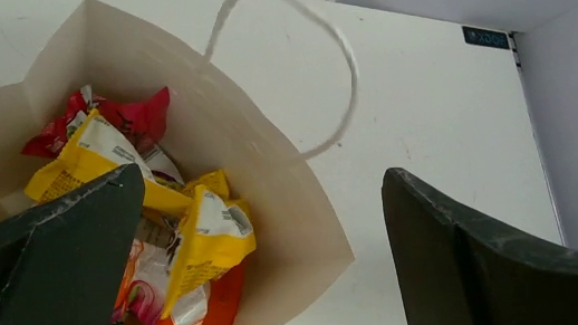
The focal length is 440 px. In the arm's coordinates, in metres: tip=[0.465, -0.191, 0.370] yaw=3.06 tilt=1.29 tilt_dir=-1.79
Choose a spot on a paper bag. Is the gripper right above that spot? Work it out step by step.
Paper bag: pixel (107, 49)
Spot straight below the gripper: (181, 226)
Gap right in the picture ≈ -0.054 m
Gap up in the picture ≈ 0.101 m
Picture right, in the arm's axes = (cos(yaw), sin(yaw)) = (cos(3.06), sin(3.06)) = (-0.997, 0.082)
Picture up, in the arm's axes = (-sin(yaw), cos(yaw)) = (-0.082, -0.997)
Move = gap right × picture right + gap up × picture up = -0.054 × (-0.997, 0.082) + 0.101 × (-0.082, -0.997) = (0.046, -0.105) m
Target = tip + move = (0.465, -0.191) + (0.046, -0.105) = (0.511, -0.296) m
Length of the move = √(0.046² + (-0.105)²) = 0.115 m
Lined up (within 0.02 m)? 0.115 ≥ 0.02, so no
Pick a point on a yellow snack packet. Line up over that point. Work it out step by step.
Yellow snack packet: pixel (97, 147)
Spot straight below the gripper: (181, 226)
Gap right in the picture ≈ -0.051 m
Gap up in the picture ≈ 0.048 m
Picture right, in the arm's axes = (cos(yaw), sin(yaw)) = (cos(3.06), sin(3.06)) = (-0.997, 0.082)
Picture up, in the arm's axes = (-sin(yaw), cos(yaw)) = (-0.082, -0.997)
Move = gap right × picture right + gap up × picture up = -0.051 × (-0.997, 0.082) + 0.048 × (-0.082, -0.997) = (0.047, -0.052) m
Target = tip + move = (0.465, -0.191) + (0.047, -0.052) = (0.512, -0.243) m
Length of the move = √(0.047² + (-0.052)²) = 0.070 m
Already lined up (within 0.02 m)? 0.070 ≥ 0.02, so no
